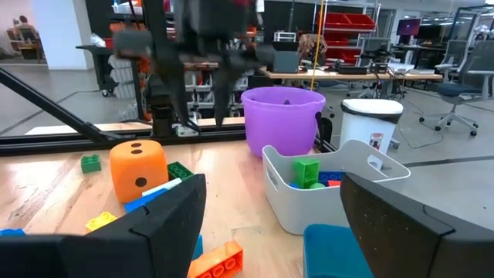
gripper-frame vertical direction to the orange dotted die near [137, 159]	down
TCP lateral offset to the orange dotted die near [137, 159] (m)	0.178 to the left
